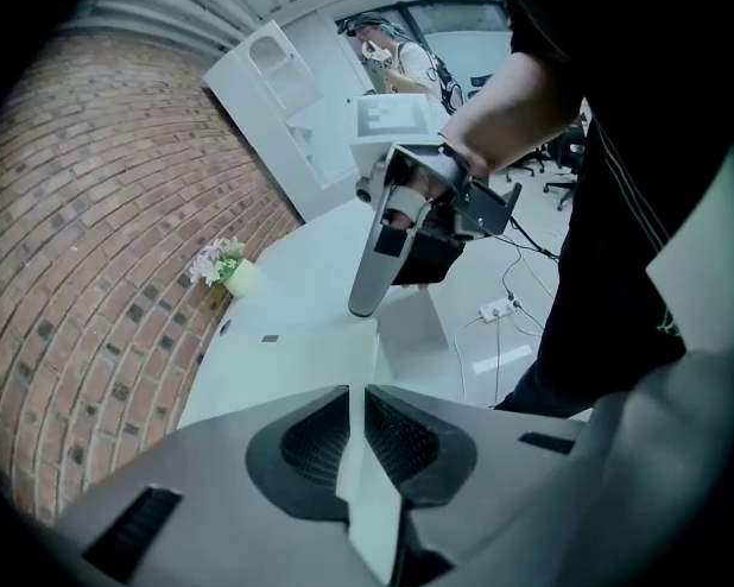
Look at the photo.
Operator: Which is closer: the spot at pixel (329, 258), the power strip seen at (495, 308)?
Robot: spot at pixel (329, 258)
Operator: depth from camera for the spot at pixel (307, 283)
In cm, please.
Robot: 38.7
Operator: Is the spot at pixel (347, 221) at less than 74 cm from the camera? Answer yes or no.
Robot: yes
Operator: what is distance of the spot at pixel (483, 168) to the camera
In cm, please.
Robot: 12.6
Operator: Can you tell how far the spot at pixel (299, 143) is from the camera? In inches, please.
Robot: 36.6
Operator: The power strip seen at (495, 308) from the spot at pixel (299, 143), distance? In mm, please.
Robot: 1537
